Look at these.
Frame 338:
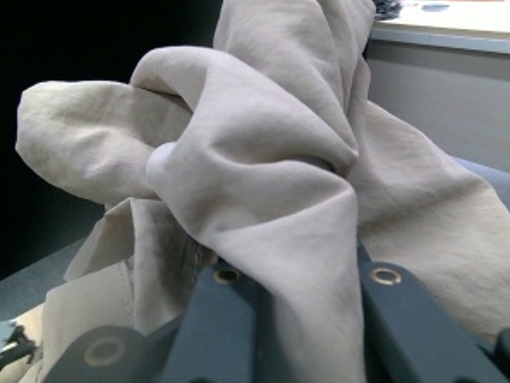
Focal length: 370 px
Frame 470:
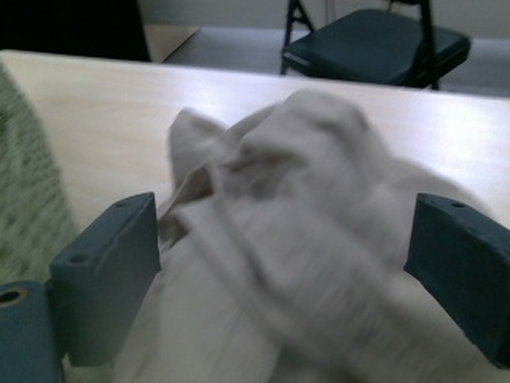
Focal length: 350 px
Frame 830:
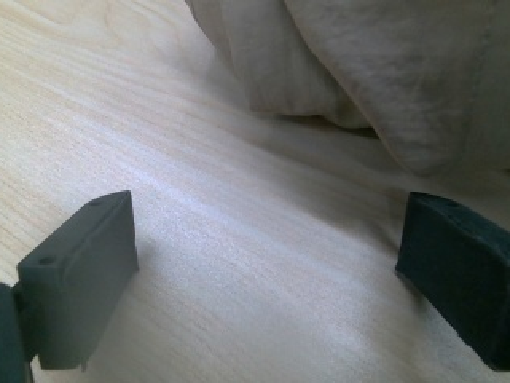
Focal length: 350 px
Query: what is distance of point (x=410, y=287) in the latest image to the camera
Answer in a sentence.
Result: It's about 10.4 centimeters away.
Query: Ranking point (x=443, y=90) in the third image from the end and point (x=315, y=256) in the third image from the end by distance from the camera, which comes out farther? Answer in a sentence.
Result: Point (x=443, y=90) in the third image from the end is more distant.
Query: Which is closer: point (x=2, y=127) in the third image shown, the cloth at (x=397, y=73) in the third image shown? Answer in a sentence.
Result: The cloth at (x=397, y=73) in the third image shown is closer to the camera.
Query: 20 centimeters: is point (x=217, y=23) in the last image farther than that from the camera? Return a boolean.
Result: false
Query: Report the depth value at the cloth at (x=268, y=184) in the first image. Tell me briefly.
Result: 8.0 centimeters from the camera.
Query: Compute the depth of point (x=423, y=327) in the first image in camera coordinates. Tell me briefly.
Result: 6.2 centimeters.
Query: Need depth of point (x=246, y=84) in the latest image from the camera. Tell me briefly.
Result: Around 10.9 centimeters.
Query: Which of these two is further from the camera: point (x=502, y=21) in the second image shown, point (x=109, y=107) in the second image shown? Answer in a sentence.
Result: Point (x=502, y=21) in the second image shown is the farther one.
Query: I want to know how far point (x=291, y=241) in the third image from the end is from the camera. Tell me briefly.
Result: 7.6 centimeters from the camera.
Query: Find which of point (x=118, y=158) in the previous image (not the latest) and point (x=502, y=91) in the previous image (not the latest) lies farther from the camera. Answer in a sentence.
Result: My answer is point (x=502, y=91) in the previous image (not the latest).
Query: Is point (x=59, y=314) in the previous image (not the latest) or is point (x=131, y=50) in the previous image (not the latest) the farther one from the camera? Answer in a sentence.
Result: It would be point (x=131, y=50) in the previous image (not the latest).
